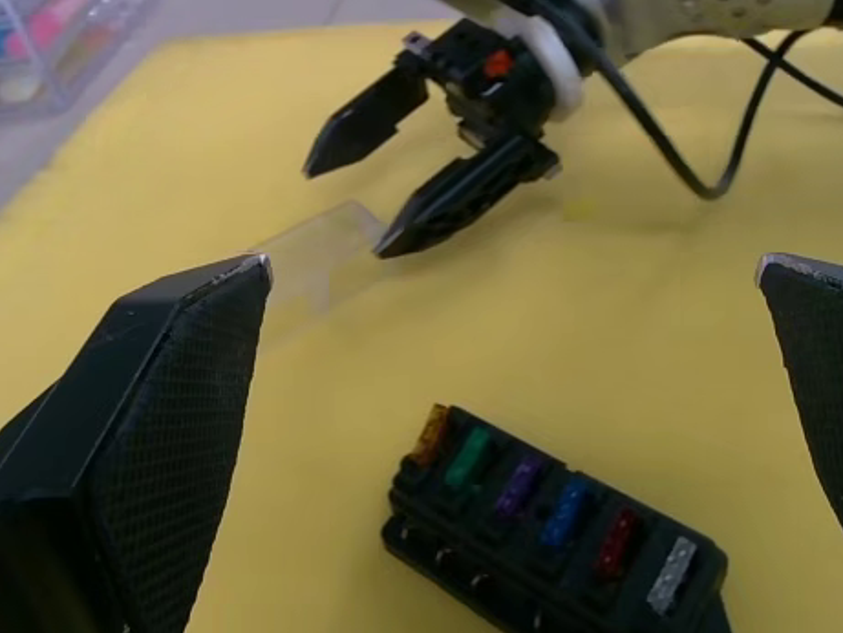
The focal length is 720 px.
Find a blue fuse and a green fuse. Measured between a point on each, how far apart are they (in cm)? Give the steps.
Blue fuse: at (558, 529), depth ≈ 18.8 cm
Green fuse: at (472, 450), depth ≈ 20.8 cm
Offset in the image plane ≈ 2.6 cm
Depth offset = 20.8 - 18.8 = 2.0 cm
Total distance = √(offset in the image plane² + depth offset²) = √(2.6² + 2.0²) = 3.3 cm
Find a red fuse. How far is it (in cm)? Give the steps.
Location: (611, 560)
Edge pixels: (606, 578), (626, 509)
Span in the image = √((626 - 606)² + (578 - 509)²) = 72 px
Physical span ≈ 1.8 cm
Depth = focal length · physical span / span in the image = 720 · 1.8 / 72 = 18.0 cm
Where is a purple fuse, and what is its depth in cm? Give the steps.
Location: (512, 496)
Edge pixels: (502, 516), (535, 457)
Span in the image = √((535 - 502)² + (516 - 457)²) = 68 px
Physical span ≈ 2.0 cm
Depth = focal length · physical span / span in the image = 720 · 2.0 / 68 = 21.2 cm
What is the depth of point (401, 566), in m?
0.22
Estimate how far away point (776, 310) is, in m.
0.10
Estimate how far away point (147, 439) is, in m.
0.07
